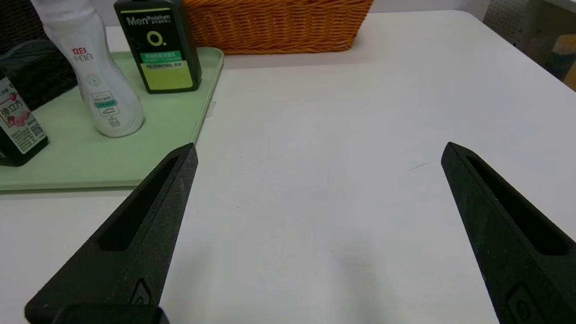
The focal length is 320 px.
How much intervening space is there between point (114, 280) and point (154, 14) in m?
0.323

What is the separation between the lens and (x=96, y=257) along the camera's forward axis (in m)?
0.070

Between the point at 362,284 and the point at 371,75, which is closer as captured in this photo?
the point at 362,284

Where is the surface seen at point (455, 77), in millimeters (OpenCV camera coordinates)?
(202, -102, 384)

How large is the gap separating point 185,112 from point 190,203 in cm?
13.5

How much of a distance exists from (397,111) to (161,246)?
0.980ft

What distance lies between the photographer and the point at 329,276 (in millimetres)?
200

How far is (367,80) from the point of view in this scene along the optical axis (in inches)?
15.30

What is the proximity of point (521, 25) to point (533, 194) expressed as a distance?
80.1 centimetres

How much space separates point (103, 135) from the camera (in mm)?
325

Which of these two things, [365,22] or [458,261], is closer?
[458,261]

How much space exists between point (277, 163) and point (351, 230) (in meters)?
0.092

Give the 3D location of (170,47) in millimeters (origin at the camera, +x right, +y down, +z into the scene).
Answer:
(-125, -122, 344)

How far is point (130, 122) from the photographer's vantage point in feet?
1.044

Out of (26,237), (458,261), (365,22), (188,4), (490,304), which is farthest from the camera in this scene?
(365,22)

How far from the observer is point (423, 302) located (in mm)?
184

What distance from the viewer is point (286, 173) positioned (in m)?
0.273

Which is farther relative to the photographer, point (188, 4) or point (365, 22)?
point (365, 22)

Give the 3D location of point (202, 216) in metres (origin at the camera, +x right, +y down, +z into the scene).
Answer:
(-0.065, 0.041, 0.242)

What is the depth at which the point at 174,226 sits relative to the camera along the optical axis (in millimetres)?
99

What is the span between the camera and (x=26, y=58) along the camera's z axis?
36.7 centimetres

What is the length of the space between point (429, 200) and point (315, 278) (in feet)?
0.356

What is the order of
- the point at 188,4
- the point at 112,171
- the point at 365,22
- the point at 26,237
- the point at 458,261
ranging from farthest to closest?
1. the point at 365,22
2. the point at 188,4
3. the point at 112,171
4. the point at 26,237
5. the point at 458,261
